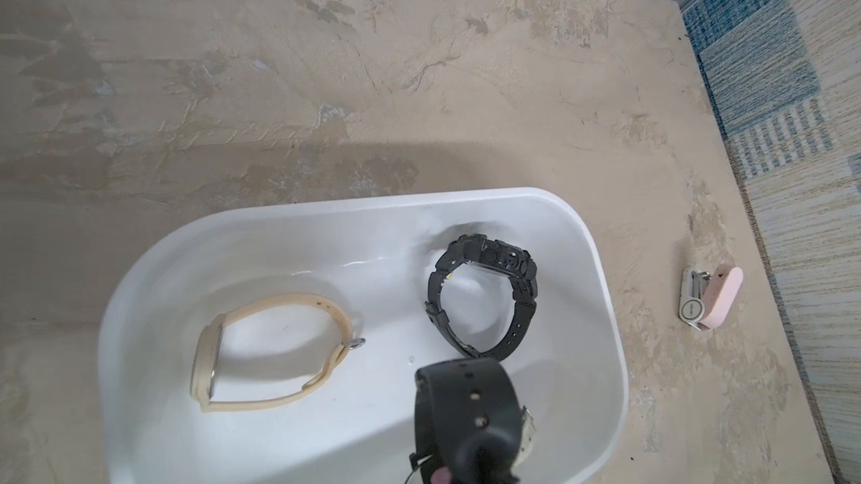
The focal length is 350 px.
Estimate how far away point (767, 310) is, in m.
0.456
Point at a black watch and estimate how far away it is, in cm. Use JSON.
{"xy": [476, 250], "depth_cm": 21.6}
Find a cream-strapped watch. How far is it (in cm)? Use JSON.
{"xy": [205, 359], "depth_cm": 15.3}
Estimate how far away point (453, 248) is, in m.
0.225
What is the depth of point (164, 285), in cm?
13.7
